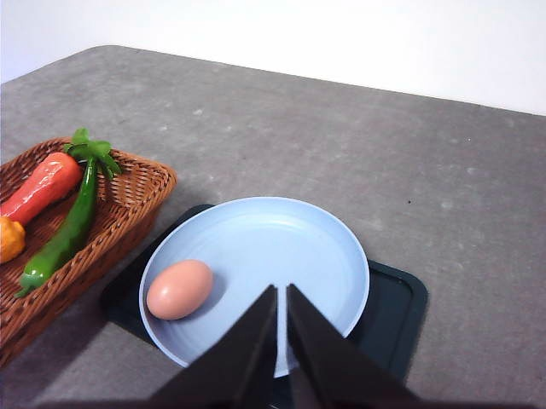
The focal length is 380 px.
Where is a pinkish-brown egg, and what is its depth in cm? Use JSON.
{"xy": [179, 288], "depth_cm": 31.1}
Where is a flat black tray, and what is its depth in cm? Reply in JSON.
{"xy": [397, 299], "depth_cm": 34.5}
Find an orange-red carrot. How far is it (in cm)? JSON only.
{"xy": [38, 189], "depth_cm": 40.2}
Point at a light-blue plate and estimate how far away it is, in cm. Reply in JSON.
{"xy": [290, 248], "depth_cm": 38.6}
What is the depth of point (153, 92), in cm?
70.5
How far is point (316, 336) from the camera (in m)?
0.088
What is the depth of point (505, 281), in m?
0.361
